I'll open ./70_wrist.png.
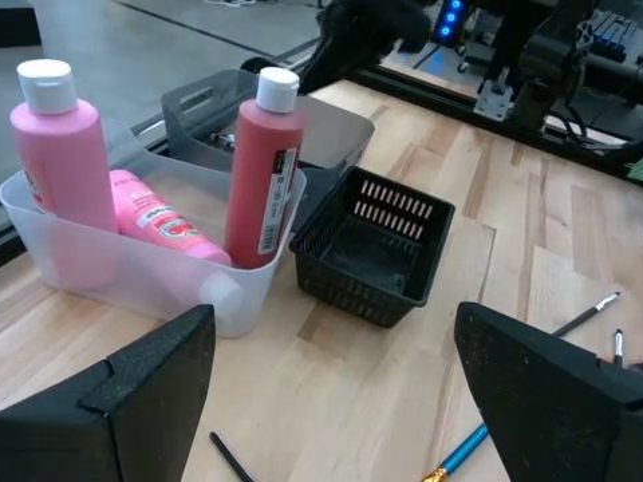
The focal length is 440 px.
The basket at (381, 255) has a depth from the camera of 0.43 m.
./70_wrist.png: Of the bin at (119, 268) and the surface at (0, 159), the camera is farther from the surface at (0, 159).
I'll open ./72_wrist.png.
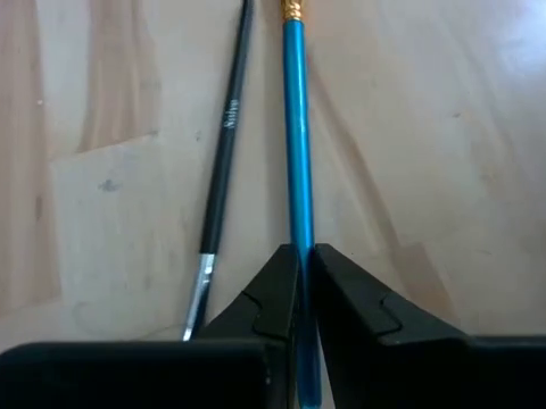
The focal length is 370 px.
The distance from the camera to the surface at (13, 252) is 0.12 m.
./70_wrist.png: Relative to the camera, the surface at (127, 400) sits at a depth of 0.06 m.
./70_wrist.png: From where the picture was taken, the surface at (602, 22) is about 1.11 m away.
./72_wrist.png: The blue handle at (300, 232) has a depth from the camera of 0.11 m.
